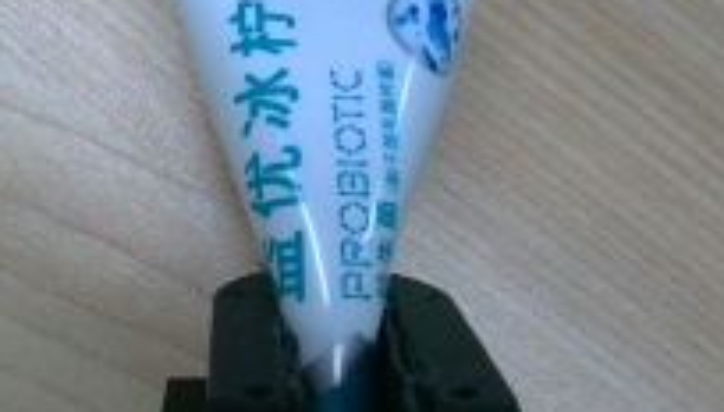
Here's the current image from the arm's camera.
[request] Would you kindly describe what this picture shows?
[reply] A shiny white tube with teal Chinese writing and the word "PROBIOTIC" is held by a black gripper above a light wood-grain surface.
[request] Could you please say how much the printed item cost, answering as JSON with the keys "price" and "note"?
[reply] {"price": null, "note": "The price can't be told from the photo."}
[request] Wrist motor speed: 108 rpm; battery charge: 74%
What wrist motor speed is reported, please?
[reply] The wrist motor speed is 108 rpm.
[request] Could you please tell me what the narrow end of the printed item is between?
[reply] Two black gripper jaws
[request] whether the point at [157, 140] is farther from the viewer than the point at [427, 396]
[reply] Yes.
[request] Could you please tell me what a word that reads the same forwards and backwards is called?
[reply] A word that reads the same in both directions is called a palindrome.
